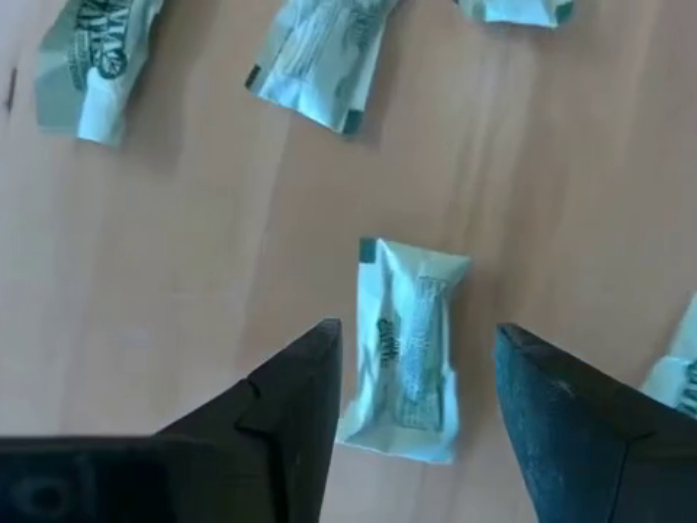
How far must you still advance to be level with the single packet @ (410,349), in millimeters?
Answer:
14
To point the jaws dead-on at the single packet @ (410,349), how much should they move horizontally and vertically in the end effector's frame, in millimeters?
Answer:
3 to the left and 9 down
